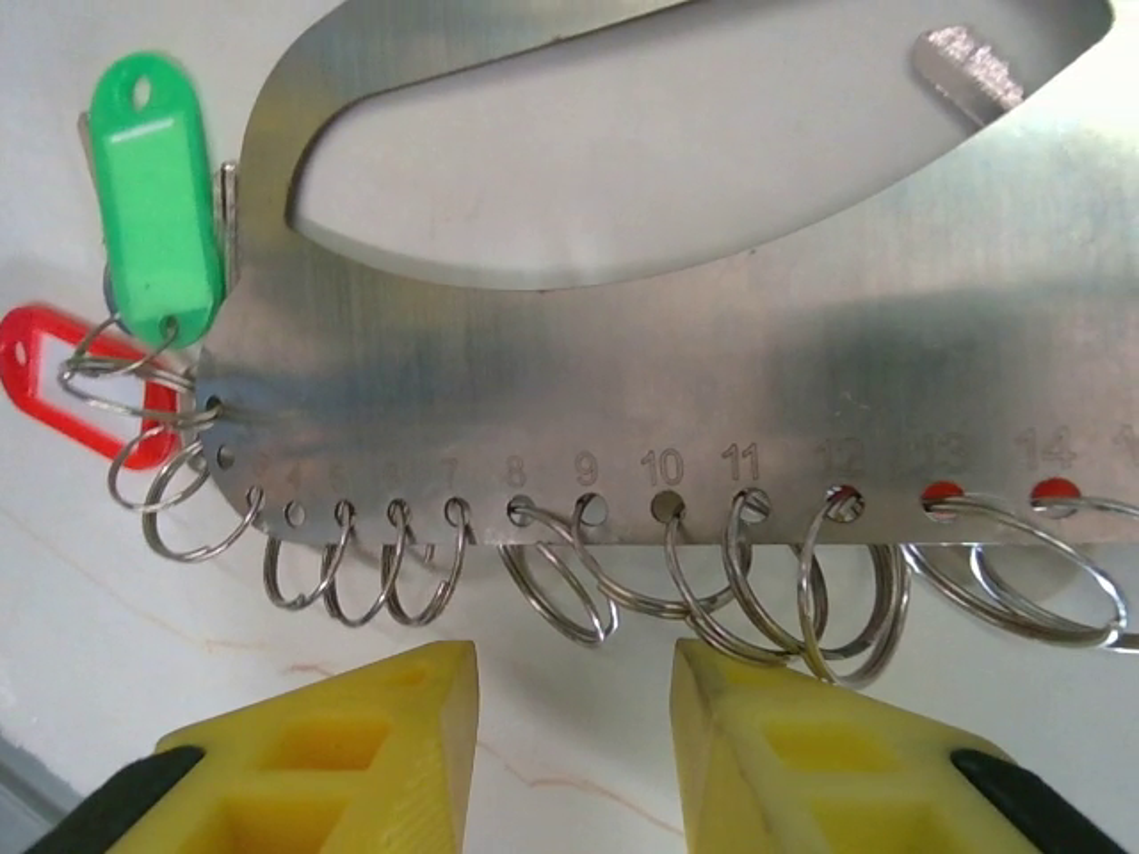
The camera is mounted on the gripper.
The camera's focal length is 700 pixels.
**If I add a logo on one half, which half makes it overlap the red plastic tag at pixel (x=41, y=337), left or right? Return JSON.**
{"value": "left"}

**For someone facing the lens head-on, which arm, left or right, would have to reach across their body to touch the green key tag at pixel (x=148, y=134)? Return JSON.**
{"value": "left"}

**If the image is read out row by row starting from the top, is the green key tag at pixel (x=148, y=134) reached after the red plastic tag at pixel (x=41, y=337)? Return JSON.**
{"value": "no"}

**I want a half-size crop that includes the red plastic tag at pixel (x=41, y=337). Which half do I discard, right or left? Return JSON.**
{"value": "right"}

